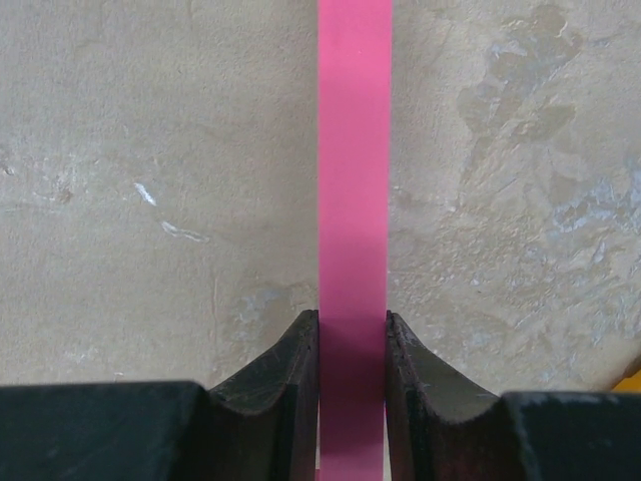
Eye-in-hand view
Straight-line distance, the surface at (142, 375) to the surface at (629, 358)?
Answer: 20.8 cm.
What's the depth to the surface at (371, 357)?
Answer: 12.7 cm.
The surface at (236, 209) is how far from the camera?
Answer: 16.4 cm.
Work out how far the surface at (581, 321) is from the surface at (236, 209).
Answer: 15.2 cm.
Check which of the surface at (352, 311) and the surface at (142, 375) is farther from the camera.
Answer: The surface at (142, 375).
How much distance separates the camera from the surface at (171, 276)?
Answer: 16.6 cm.
